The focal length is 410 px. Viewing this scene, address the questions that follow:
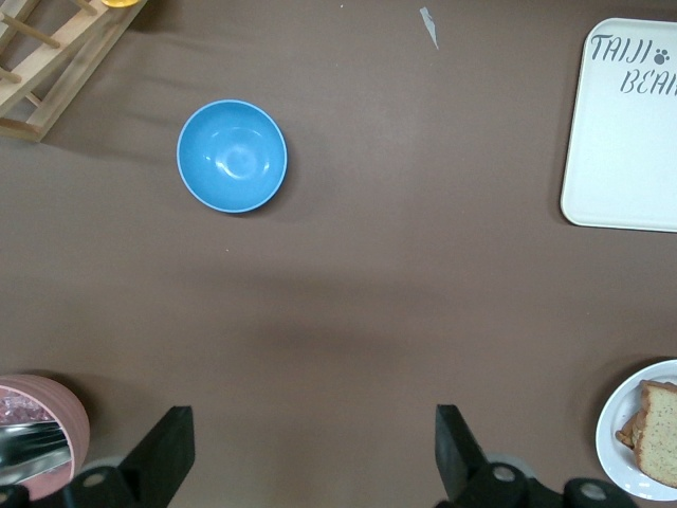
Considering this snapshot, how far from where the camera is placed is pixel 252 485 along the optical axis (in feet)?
2.05

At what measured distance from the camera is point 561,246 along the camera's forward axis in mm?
568

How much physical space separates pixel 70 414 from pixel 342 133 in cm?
51.0

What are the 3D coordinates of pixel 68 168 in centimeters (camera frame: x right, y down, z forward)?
(-36.8, -12.1, 54.7)

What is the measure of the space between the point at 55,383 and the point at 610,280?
2.586ft

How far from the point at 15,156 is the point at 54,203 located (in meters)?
0.08

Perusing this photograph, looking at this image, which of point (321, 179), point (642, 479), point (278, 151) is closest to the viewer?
point (278, 151)

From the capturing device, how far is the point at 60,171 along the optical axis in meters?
0.55

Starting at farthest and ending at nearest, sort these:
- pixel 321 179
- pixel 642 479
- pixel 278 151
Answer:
pixel 642 479, pixel 321 179, pixel 278 151

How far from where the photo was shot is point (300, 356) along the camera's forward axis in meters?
0.59

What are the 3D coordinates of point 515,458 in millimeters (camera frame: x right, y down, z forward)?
(265, 305, 620)

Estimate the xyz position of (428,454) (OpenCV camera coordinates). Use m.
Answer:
(0.132, 0.297, 0.618)

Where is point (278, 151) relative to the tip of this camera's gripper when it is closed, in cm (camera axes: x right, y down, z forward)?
(-6.9, -19.7, 35.4)

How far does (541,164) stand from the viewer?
0.55 metres

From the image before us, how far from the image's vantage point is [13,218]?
55.7 centimetres

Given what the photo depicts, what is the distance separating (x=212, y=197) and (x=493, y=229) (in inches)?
14.93

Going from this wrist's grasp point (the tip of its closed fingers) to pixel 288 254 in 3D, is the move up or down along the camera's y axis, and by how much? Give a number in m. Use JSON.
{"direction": "up", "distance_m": 0.068}

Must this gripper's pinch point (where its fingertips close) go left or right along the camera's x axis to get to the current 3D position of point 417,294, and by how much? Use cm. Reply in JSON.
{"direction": "right", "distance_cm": 11.7}

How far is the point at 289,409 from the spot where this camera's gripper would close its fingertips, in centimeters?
47.3

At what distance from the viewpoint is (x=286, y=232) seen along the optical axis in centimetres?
56.3

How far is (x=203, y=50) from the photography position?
523 millimetres

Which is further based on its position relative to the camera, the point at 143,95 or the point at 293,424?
the point at 293,424

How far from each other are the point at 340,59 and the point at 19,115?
424 mm

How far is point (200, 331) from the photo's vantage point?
0.58 meters

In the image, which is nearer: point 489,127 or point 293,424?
point 489,127

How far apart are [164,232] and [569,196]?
1.824 feet

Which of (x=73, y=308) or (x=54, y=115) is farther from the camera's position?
(x=73, y=308)
